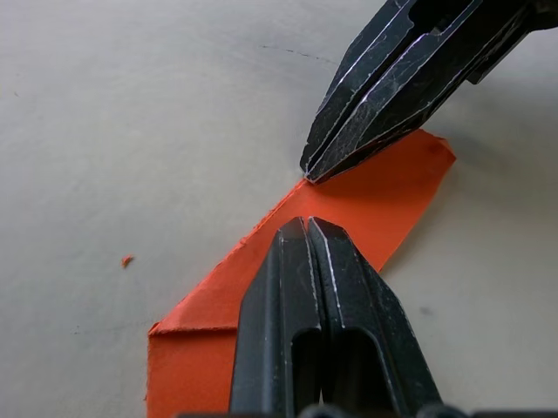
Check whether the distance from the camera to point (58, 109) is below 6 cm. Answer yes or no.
no
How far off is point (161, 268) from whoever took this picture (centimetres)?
9.3 cm
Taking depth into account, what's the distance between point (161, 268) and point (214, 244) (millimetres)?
16 mm
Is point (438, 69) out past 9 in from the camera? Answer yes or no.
no
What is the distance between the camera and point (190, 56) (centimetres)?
13.9 cm
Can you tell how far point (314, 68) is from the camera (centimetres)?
14.4 cm
